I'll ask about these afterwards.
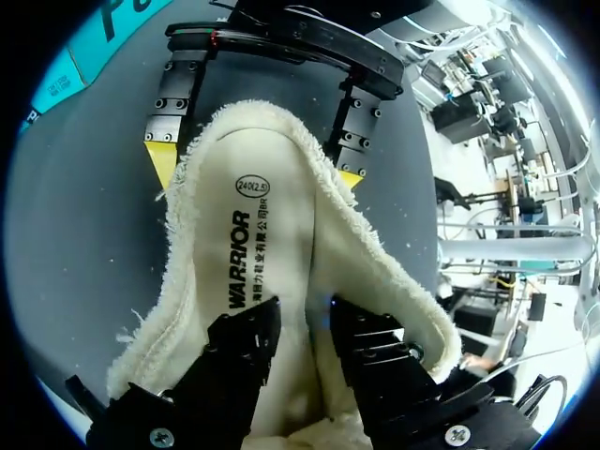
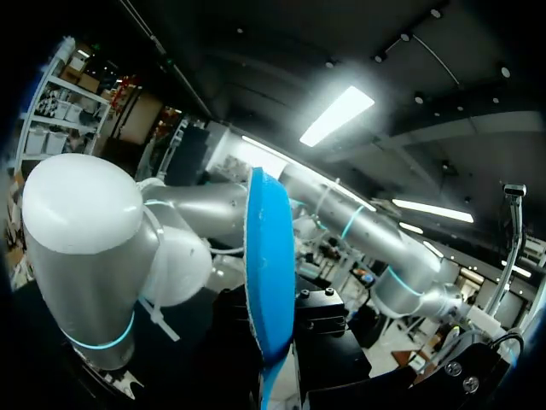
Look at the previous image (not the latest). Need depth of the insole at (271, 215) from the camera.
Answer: Roughly 107 mm from the viewpoint.
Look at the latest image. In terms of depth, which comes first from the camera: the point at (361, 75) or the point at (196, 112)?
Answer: The point at (361, 75), I think.
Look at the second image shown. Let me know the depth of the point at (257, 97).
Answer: 3278 mm or so.
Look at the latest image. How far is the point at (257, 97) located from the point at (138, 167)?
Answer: I get 3136 mm.
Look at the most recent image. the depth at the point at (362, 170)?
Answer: I'd say 4176 mm.
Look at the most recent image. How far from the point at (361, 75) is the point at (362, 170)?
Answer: Roughly 2879 mm in a straight line.
